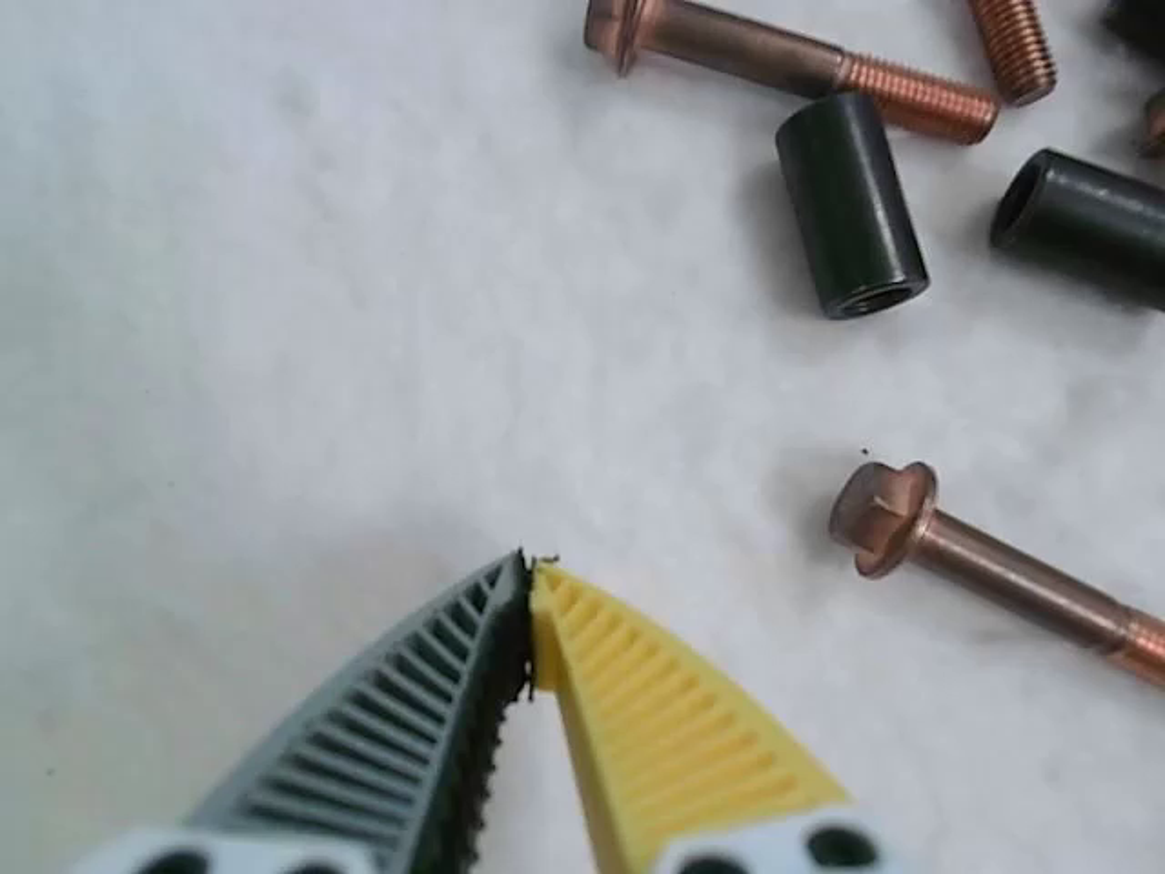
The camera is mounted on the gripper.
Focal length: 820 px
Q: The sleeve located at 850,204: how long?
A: I'd say 3.5 cm.
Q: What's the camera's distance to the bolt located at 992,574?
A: It's about 12.4 cm away.
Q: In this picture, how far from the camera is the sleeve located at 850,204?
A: I'd say 13.0 cm.
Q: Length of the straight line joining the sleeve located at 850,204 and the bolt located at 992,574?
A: roughly 6.1 cm
